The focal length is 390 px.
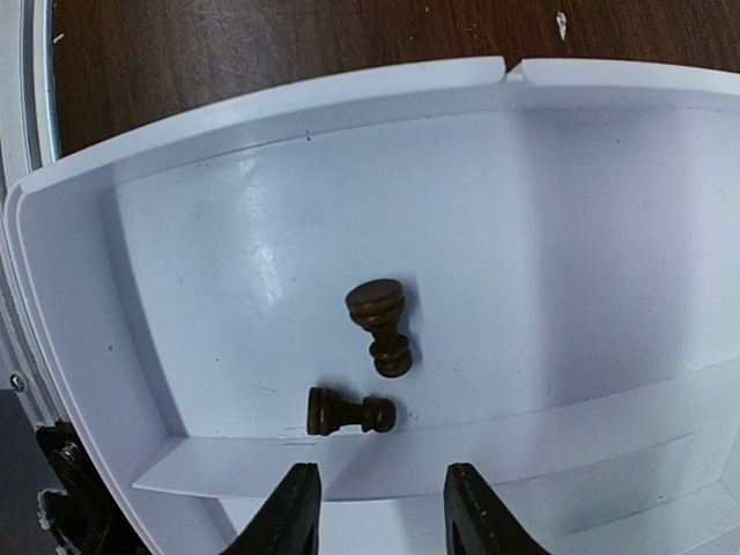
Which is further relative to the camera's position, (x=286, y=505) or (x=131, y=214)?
(x=131, y=214)

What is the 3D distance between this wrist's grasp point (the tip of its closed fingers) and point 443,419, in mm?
39

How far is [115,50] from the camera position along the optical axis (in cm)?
10.2

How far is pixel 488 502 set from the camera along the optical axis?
71 millimetres

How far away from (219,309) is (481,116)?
0.324 ft

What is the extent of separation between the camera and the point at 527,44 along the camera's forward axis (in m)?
0.097

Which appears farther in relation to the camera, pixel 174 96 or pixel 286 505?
pixel 174 96

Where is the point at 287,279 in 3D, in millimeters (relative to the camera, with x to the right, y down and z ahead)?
(-26, 1, 115)

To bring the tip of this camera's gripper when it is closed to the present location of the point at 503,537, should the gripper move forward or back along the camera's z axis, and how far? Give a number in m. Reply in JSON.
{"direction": "back", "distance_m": 0.033}

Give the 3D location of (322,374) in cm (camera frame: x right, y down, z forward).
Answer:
(-1.7, 3.2, 12.3)

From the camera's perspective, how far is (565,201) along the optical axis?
0.344ft

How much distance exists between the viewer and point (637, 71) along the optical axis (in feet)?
0.198

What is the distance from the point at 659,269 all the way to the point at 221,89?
0.502 feet

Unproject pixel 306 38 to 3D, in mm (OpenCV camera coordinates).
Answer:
(-20, -70, 101)

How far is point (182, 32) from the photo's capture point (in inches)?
3.97

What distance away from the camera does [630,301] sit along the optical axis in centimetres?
11.1

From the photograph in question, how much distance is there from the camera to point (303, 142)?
10.6 centimetres

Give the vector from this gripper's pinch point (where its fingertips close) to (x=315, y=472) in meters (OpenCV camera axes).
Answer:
(-0.017, -0.003, 0.000)

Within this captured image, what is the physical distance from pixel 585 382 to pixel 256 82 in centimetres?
14.4

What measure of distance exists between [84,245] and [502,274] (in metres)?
0.137

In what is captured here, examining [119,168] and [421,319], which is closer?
[119,168]

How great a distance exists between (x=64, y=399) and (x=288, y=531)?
0.085 m

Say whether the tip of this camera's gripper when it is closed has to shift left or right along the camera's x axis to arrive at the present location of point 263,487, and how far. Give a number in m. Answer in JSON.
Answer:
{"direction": "left", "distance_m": 0.036}

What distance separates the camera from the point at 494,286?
11.2 centimetres

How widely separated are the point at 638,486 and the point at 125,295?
22.6cm
